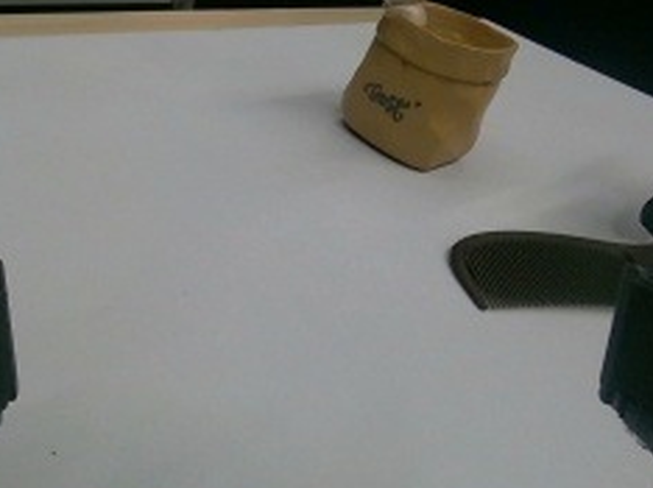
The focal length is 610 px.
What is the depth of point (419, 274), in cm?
28.1
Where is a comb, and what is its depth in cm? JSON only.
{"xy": [553, 271], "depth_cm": 30.4}
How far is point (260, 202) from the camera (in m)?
0.301
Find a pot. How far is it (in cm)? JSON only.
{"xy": [428, 87], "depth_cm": 33.2}
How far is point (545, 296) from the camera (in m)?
0.286
